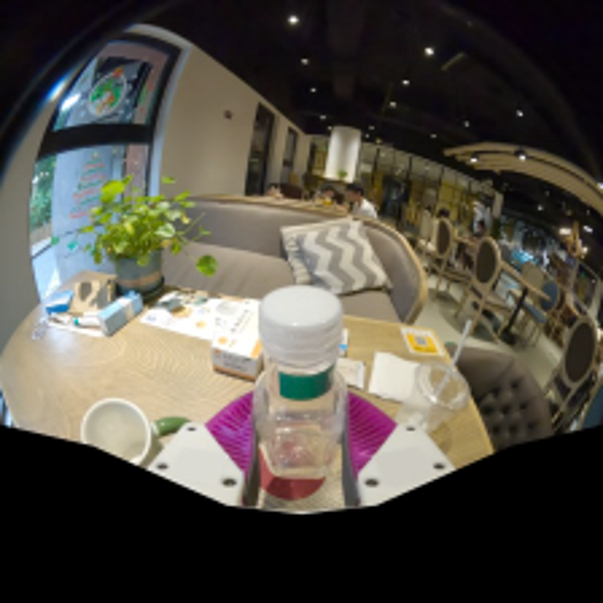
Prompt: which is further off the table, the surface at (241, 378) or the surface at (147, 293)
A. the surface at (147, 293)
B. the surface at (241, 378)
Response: A

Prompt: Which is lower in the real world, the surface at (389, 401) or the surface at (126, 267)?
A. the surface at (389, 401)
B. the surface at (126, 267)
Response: A

